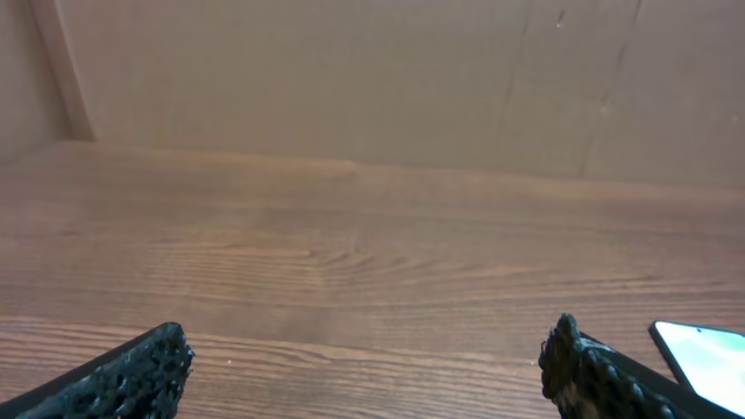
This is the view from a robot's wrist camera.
The phone - right of the hand or not? yes
up or down, tool frame, gripper line to the phone, how far
Round it. Say it as you would aloud. down by sixteen centimetres
How far does the camera sit from the phone? Round it. Say it as you would aloud. thirty-one centimetres
